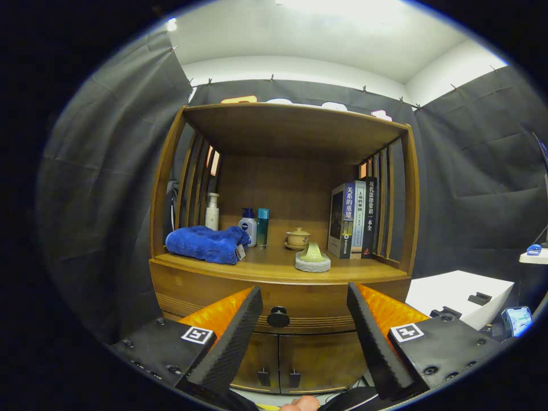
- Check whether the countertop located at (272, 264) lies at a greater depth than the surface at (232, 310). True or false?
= true
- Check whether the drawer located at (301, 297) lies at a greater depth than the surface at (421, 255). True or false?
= false
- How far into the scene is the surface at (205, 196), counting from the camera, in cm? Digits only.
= 61.7
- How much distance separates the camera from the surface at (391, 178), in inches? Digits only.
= 17.0
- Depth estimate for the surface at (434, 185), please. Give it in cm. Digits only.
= 94.4
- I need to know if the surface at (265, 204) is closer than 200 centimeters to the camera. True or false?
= true
